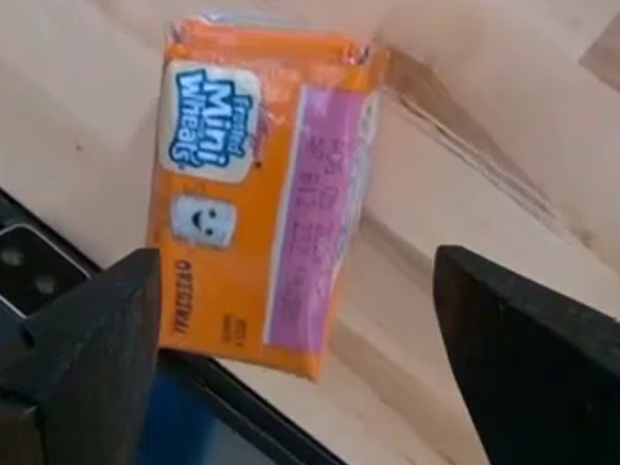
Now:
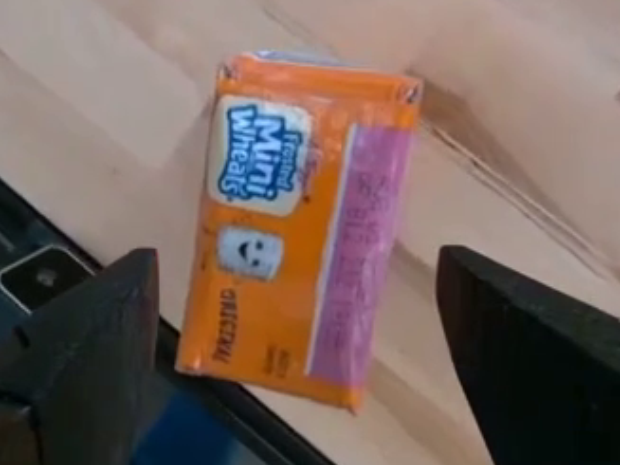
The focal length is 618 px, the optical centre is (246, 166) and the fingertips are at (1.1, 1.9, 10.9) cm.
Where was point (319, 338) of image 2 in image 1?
[276, 306]
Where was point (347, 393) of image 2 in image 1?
[307, 361]
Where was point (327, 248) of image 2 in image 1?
[281, 214]
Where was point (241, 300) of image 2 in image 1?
[196, 270]
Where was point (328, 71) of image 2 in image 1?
[277, 32]
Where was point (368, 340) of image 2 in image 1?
[326, 306]
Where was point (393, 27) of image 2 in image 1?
out of view
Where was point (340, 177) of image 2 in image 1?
[292, 141]
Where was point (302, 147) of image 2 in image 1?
[252, 111]
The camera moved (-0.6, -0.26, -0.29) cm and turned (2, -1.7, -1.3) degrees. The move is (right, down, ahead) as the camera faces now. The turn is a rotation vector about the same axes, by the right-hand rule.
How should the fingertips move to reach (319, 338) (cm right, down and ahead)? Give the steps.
Match in image 1: (276, 306)
Lens distortion: small
Without the rotation = (276, 306) rotated by (-2, 1.7, 1.3) degrees = (291, 330)
Parallax in x = 291 - 319 = -28 px
Pixels from centre = 291 - 246 = 45 px
Depth = (focal length × move right - pixels from centre × move ahead) / parallax = (618 × (-0.6) - 45 × (-0.29)) / (-28) = (-370.8 - (-13.05)) / (-28) = -357.75 / (-28) = 12.8 cm
Right of the camera = (x - centre x) × depth / focal length = (319 - 246) × 12.8 / 618 = 1.5 cm
Down from the camera = (y - centre y) × depth / focal length = (338 - 166) × 12.8 / 618 = 3.6 cm
Offset = (right, down, depth) - fingertips = (1.5, 3.6, 12.8) - (1.1, 1.9, 10.9) = (0.4, 1.7, 1.9) cm
Between the fingers? no
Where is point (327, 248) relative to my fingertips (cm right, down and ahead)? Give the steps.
Match in image 1: (281, 214)
Lens distortion: small
Without the rotation = (281, 214) rotated by (-2, 1.7, 1.3) degrees = (298, 237)
Parallax in x = 298 - 327 = -29 px
Pixels from centre = 298 - 246 = 52 px
Depth = (focal length × move right - pixels from centre × move ahead) / parallax = (618 × (-0.6) - 52 × (-0.29)) / (-29) = (-370.8 - (-15.08)) / (-29) = -355.72 / (-29) = 12.3 cm
Right of the camera = (x - centre x) × depth / focal length = (327 - 246) × 12.3 / 618 = 1.6 cm
Down from the camera = (y - centre y) × depth / focal length = (248 - 166) × 12.3 / 618 = 1.6 cm
Offset = (right, down, depth) - fingertips = (1.6, 1.6, 12.3) - (1.1, 1.9, 10.9) = (0.5, -0.3, 1.4) cm
Between the fingers? maybe
